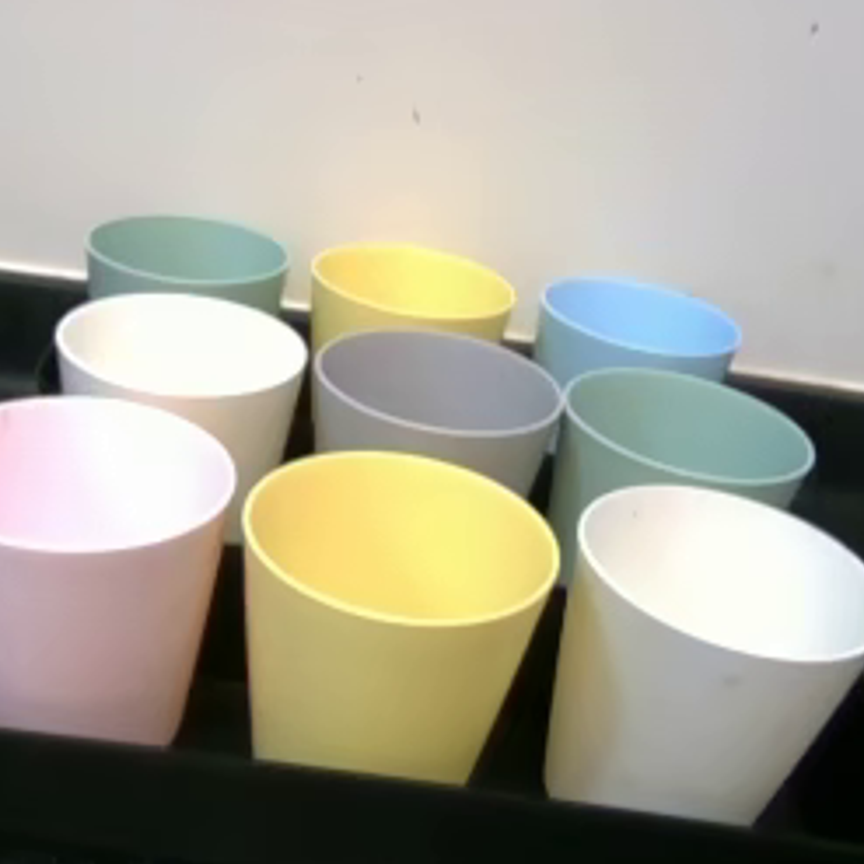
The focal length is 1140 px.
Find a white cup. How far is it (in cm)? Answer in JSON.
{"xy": [725, 606], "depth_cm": 32.3}
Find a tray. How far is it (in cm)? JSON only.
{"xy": [190, 802], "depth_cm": 27.9}
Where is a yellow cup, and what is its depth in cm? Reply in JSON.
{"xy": [400, 550], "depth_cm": 32.2}
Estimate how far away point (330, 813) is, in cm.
27.8
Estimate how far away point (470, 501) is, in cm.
31.0
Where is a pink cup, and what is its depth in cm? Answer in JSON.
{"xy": [71, 487], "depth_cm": 31.3}
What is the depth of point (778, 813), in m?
0.34
